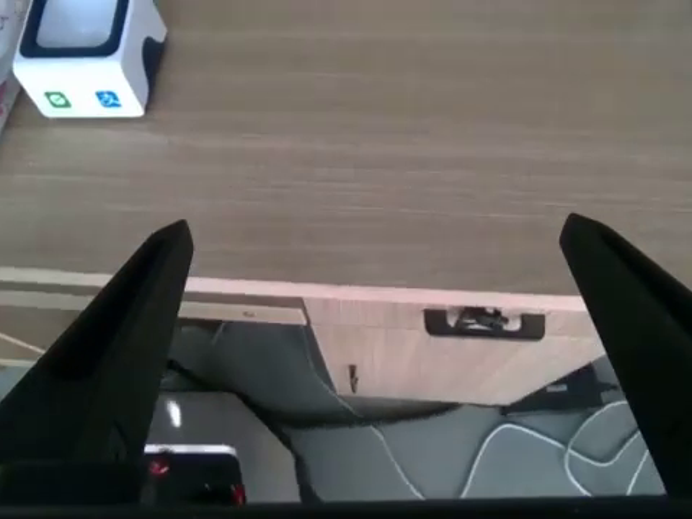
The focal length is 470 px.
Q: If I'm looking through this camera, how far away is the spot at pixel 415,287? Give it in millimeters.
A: About 337 mm
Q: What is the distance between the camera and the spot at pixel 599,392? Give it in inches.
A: About 39.4 in
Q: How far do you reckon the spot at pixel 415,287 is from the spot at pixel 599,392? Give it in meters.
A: About 0.862 m
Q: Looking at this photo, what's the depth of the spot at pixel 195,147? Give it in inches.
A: About 15.4 in
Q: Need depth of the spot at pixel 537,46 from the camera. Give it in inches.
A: About 17.3 in
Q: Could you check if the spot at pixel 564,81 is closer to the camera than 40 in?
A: Yes
